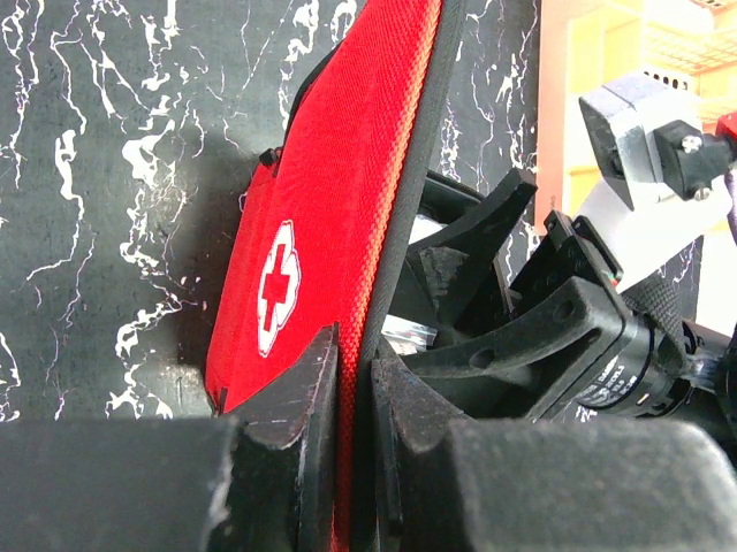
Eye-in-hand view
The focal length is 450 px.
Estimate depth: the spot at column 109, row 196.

approx. 35.7 centimeters

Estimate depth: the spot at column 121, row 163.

approx. 35.9 centimeters

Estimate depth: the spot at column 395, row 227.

approx. 11.6 centimeters

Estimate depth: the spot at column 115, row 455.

approx. 3.2 centimeters

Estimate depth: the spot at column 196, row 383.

approx. 40.0 centimeters

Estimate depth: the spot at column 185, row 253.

approx. 38.7 centimeters

